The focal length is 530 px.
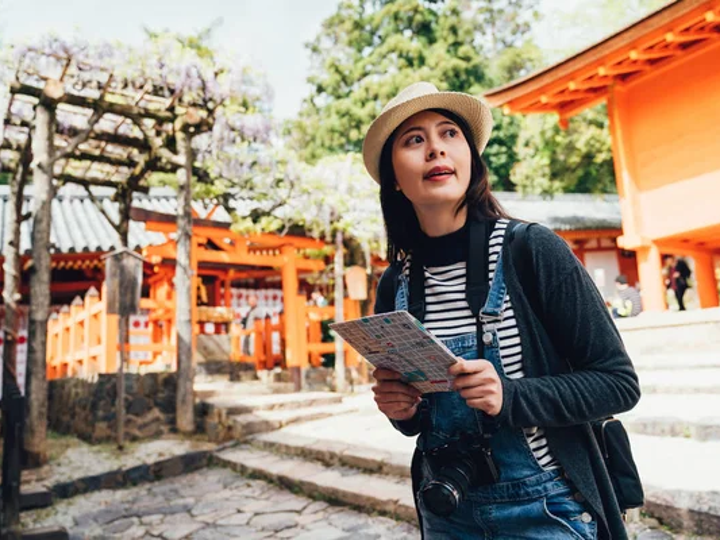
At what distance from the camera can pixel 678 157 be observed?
8695 mm

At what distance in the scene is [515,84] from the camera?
923 centimetres

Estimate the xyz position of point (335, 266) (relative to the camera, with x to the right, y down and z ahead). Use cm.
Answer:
(-50, -7, 1094)

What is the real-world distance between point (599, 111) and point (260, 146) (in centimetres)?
1091

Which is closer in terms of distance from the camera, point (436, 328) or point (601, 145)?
point (436, 328)

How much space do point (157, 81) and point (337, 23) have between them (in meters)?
22.1

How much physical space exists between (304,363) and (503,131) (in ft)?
60.8

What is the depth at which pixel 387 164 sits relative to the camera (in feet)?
5.77

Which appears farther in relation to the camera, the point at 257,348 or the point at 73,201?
the point at 73,201

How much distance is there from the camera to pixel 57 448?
748 cm

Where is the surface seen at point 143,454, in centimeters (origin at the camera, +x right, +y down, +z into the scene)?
(-291, 248, 712)

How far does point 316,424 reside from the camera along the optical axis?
312 inches

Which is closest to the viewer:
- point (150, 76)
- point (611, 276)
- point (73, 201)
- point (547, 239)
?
point (547, 239)

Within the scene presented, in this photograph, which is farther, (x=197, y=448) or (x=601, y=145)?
(x=601, y=145)

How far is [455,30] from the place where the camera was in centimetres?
2544

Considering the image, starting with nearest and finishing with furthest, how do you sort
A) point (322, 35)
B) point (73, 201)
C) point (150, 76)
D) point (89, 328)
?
point (150, 76) < point (89, 328) < point (73, 201) < point (322, 35)

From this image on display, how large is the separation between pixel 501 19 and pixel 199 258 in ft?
80.1

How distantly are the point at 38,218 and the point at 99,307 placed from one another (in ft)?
6.97

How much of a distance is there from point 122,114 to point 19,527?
5557 millimetres

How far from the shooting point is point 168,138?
870 centimetres

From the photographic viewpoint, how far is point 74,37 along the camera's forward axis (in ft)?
23.5

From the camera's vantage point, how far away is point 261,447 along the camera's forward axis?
7212 millimetres

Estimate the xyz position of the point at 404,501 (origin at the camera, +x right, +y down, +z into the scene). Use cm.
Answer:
(37, 192, 436)
